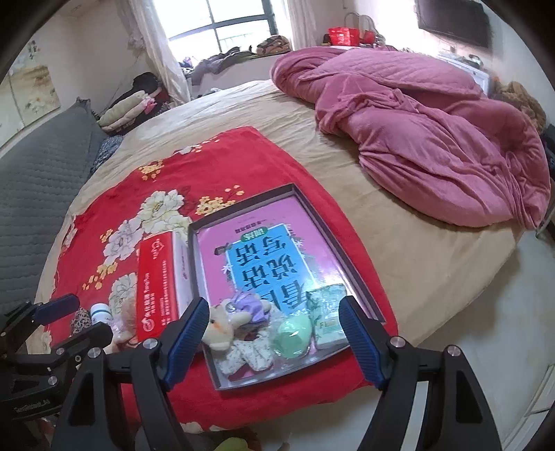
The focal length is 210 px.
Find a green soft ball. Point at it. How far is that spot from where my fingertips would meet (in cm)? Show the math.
Where the fingertips would meet: pixel (277, 301), depth ≈ 12.9 cm
Green soft ball: pixel (291, 338), depth ≈ 22.2 cm
Ahead = object depth - fingertip depth = 22.2 - 12.9 = 9.3 cm
Right of the fingertips ≈ 1.7 cm
Down from the fingertips ≈ 7.2 cm
Total distance = sqrt(ahead^2 + right^2 + down^2) = sqrt(9.3^2 + 1.7^2 + 7.2^2) = 11.9 cm
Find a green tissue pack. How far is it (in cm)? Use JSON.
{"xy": [328, 318], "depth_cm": 23.9}
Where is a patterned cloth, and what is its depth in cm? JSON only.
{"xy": [250, 357], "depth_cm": 22.5}
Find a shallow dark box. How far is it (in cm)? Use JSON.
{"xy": [312, 211], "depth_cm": 36.4}
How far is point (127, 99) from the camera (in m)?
1.228
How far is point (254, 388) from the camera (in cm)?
22.9
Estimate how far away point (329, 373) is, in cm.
22.8
